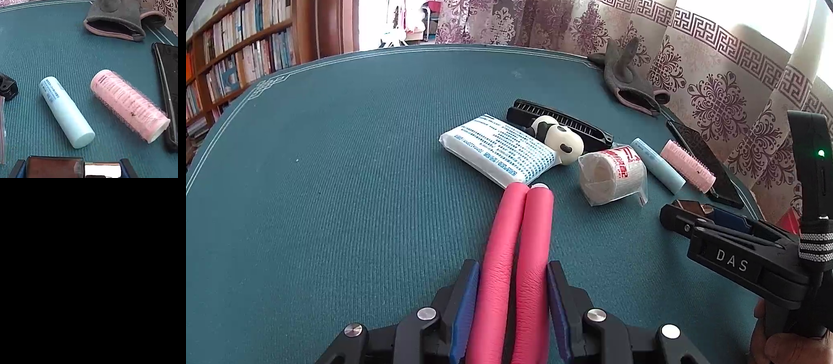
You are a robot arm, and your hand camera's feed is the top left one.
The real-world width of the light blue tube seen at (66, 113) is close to 18 millimeters.
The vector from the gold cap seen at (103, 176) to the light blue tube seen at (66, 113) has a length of 54 millimeters.
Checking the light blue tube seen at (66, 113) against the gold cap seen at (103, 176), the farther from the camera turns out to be the light blue tube.
